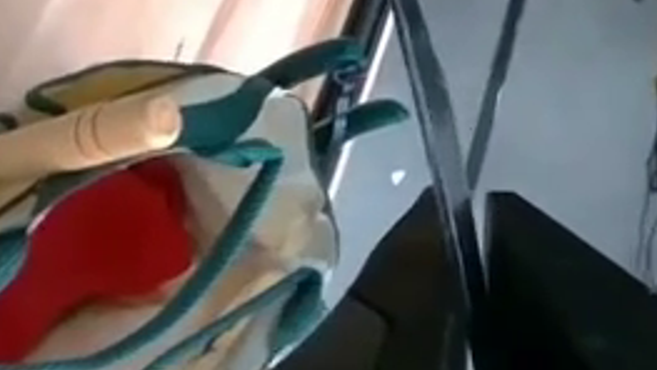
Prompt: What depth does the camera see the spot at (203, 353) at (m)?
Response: 0.318 meters.

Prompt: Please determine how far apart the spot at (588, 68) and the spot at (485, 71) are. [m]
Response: 0.667 meters.

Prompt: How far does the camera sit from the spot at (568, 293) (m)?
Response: 0.074 meters.

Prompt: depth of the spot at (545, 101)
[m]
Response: 2.510 meters.

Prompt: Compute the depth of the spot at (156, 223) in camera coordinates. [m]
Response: 0.368 meters.

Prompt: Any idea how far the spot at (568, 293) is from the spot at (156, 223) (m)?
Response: 0.310 meters.

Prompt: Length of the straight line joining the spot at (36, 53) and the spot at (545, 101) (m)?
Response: 2.275 meters.

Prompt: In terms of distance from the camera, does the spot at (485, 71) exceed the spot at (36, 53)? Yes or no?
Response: Yes.

